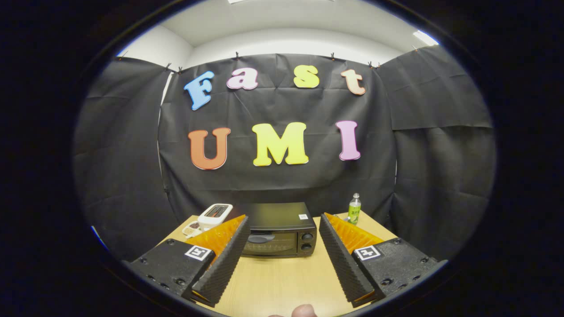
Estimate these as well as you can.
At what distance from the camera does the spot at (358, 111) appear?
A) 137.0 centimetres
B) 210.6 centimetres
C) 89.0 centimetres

C

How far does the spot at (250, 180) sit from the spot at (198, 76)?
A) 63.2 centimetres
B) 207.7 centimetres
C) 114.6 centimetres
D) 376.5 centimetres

C

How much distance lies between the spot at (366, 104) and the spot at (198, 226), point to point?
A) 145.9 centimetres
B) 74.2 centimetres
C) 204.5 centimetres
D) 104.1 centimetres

A

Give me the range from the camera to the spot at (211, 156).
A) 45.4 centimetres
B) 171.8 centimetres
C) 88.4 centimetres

C

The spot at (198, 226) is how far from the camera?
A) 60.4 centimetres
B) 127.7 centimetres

A

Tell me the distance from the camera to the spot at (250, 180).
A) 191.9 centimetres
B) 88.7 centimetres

B

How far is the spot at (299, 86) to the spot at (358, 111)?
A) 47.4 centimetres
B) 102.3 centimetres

A

